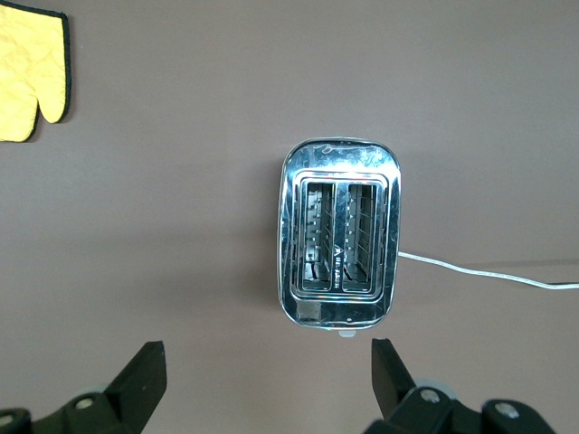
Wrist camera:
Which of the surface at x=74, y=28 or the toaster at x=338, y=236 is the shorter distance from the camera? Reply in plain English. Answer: Of the surface at x=74, y=28 and the toaster at x=338, y=236, the shallower in depth is the toaster at x=338, y=236.
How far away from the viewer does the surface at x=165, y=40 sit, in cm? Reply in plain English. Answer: From where the picture was taken, the surface at x=165, y=40 is about 60.2 centimeters away.
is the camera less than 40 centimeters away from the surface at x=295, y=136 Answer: no
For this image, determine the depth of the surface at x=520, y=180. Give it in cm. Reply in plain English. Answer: The surface at x=520, y=180 lies at roughly 61.8 centimeters from the camera.
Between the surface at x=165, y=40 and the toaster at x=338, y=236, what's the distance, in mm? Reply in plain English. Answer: Measured in 3D, the distance from the surface at x=165, y=40 to the toaster at x=338, y=236 is 458 millimeters.
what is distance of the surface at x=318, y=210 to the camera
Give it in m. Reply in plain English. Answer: From where the picture was taken, the surface at x=318, y=210 is about 0.506 meters away.
